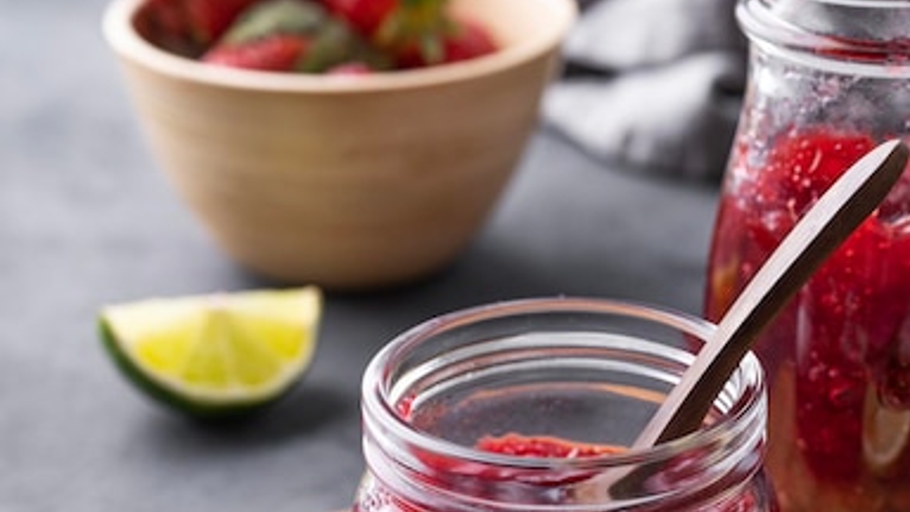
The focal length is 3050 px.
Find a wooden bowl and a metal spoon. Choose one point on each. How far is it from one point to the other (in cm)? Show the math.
Wooden bowl: pixel (349, 141), depth ≈ 77.8 cm
Metal spoon: pixel (759, 314), depth ≈ 57.3 cm
Gap in the image plane ≈ 10.9 cm
Depth gap = 77.8 − 57.3 = 20.5 cm
Straight-line distance = √(gap in the image plane² + depth gap²) = √(10.9² + 20.5²) = 23.2 cm
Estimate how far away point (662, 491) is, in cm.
56.2
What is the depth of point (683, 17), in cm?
89.9
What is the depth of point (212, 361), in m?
0.741
